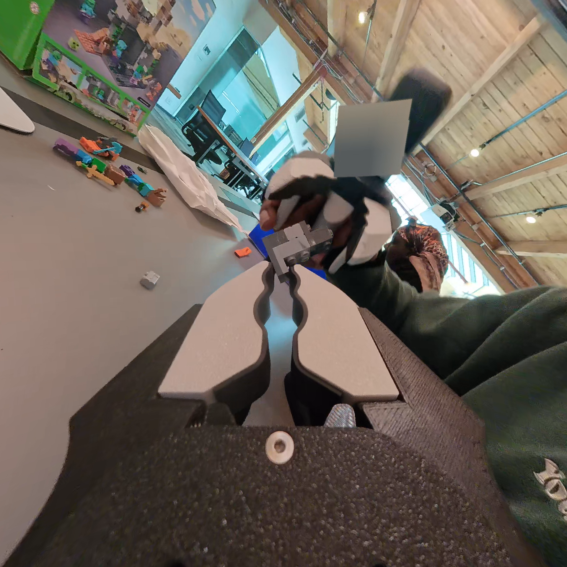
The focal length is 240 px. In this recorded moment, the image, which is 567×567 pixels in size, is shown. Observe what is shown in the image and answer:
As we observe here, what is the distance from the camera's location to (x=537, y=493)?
6.80 inches

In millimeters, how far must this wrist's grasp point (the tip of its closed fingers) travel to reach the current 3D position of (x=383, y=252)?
261

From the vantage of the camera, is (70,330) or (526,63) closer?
(70,330)

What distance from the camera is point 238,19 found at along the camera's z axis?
4717 mm

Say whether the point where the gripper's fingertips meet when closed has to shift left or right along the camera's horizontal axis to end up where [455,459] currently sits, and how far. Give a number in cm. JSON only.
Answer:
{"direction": "right", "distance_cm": 3.8}

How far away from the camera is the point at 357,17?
374.1cm

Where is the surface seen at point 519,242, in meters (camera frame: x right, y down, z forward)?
(4.163, -0.715, 4.189)

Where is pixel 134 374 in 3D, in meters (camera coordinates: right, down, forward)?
(-0.042, 0.026, 0.067)

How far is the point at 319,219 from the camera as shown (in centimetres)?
23.6

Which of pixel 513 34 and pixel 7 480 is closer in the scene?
pixel 7 480

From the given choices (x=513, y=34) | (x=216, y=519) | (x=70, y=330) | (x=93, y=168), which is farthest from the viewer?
(x=513, y=34)

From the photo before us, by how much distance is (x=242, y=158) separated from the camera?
9.954ft

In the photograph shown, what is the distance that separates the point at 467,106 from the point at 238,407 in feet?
15.434

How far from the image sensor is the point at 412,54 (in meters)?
3.369

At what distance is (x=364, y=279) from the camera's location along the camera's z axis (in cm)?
35.3

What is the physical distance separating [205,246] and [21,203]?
0.222 meters

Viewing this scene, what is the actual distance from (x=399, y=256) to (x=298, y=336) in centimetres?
108.2

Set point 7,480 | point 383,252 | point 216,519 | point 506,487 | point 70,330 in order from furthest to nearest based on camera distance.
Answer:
1. point 383,252
2. point 506,487
3. point 70,330
4. point 7,480
5. point 216,519

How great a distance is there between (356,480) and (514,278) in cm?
645.3

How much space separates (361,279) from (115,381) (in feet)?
1.086

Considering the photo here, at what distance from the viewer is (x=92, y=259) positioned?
0.639 feet

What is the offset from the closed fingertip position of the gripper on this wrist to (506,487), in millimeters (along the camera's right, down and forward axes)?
(178, 171, 45)

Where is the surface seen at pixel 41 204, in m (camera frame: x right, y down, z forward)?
(-0.194, -0.063, 0.191)

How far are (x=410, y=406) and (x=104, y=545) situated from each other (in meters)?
0.066

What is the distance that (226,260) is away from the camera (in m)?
0.423

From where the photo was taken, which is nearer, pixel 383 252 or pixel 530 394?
pixel 530 394

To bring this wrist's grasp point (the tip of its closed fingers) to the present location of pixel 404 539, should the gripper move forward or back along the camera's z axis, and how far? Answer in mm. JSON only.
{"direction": "back", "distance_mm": 105}
